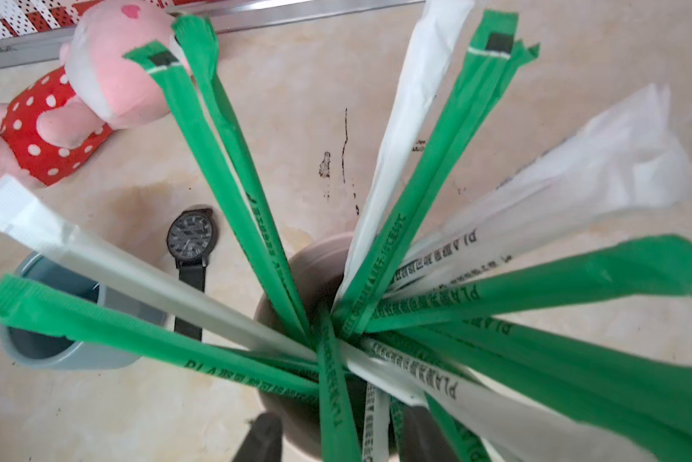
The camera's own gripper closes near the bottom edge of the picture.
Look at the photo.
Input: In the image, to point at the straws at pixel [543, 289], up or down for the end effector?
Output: up
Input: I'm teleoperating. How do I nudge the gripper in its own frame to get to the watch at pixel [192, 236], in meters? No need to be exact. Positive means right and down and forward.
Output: (-0.12, +0.08, +0.23)
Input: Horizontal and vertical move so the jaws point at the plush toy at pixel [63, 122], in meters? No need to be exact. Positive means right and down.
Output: (-0.21, +0.00)
